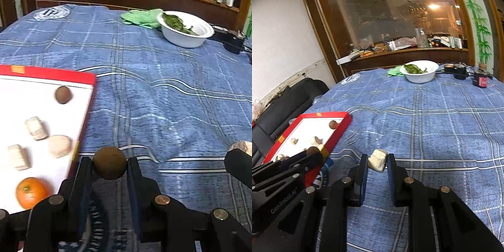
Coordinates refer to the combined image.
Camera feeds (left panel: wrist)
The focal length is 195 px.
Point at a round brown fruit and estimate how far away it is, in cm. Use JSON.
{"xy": [110, 162], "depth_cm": 11.4}
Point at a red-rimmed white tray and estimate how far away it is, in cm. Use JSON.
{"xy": [29, 72], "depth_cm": 27.4}
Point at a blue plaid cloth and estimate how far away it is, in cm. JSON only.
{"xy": [190, 95], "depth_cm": 27.9}
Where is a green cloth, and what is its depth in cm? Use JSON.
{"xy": [141, 18], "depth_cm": 50.1}
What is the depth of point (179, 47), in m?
0.405
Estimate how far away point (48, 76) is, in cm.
27.6
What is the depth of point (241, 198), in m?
0.162
